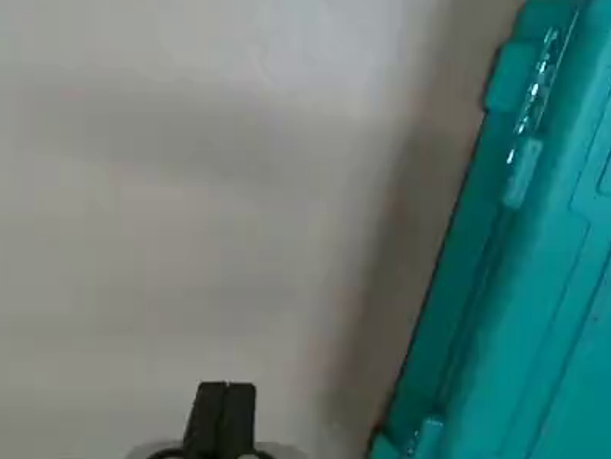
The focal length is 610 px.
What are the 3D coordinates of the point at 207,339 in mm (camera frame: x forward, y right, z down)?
(322, -53, 59)

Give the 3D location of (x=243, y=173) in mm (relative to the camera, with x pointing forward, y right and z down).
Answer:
(299, -31, -28)

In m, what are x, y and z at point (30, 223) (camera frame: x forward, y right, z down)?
(0.260, -0.123, -0.003)

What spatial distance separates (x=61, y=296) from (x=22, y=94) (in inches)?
3.76

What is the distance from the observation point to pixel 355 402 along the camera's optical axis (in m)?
0.386

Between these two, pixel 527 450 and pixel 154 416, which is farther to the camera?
pixel 154 416

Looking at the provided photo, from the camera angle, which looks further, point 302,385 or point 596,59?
point 302,385

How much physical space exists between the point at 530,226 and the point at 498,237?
0.029 m

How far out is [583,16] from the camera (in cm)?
24.7

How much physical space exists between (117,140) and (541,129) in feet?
0.603

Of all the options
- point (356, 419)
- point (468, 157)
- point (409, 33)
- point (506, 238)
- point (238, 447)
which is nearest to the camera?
point (238, 447)

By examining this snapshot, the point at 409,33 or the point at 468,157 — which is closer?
the point at 409,33

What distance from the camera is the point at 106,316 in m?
0.292

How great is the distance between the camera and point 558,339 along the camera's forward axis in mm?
267

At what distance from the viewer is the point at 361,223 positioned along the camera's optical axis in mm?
341

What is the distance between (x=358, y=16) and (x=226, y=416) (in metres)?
0.225

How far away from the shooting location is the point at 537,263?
0.853ft

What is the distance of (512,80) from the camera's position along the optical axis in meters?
0.320

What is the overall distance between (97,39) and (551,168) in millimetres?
196

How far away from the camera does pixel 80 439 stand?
12.13 inches

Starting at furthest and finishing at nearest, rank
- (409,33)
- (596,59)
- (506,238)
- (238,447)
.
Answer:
(409,33), (506,238), (596,59), (238,447)

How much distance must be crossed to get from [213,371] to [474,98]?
0.211 meters

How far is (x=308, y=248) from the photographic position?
331 mm
